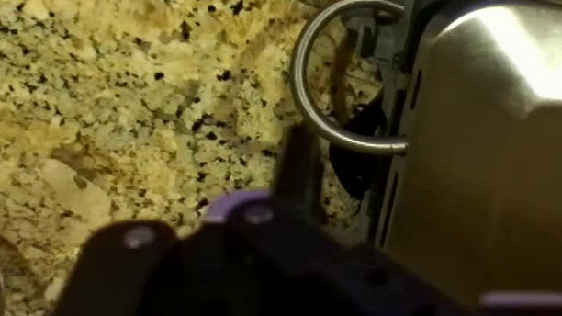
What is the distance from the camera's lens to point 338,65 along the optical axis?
49.8 cm

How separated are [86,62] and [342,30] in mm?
185

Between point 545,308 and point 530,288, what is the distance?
0.323 m

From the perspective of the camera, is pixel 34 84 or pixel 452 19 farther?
pixel 34 84

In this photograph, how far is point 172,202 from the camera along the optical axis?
55.1 cm

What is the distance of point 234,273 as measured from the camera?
119mm

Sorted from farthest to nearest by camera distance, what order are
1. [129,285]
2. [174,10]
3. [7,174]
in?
1. [7,174]
2. [174,10]
3. [129,285]

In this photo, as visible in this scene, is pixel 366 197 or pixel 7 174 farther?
pixel 7 174

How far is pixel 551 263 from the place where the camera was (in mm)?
384

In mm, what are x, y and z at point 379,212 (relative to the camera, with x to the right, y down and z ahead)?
(62, 34, 421)

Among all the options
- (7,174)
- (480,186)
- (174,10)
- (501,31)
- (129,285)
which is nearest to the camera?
(129,285)

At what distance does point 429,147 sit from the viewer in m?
0.371

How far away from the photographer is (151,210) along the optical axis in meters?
0.555

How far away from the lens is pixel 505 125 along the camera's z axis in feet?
1.146

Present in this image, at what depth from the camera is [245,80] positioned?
506mm

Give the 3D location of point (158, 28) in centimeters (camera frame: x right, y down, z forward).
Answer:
(-8.6, -9.3, 49.2)

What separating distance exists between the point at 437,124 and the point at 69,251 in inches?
13.29

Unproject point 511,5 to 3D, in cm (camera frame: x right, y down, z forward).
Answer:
(12.3, -8.1, 34.2)

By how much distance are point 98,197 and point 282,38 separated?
0.191m

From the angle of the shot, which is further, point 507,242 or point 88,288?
point 507,242

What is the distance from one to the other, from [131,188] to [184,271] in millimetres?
441

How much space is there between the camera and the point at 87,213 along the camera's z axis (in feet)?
1.828

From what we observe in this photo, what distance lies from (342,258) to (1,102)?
0.474 m
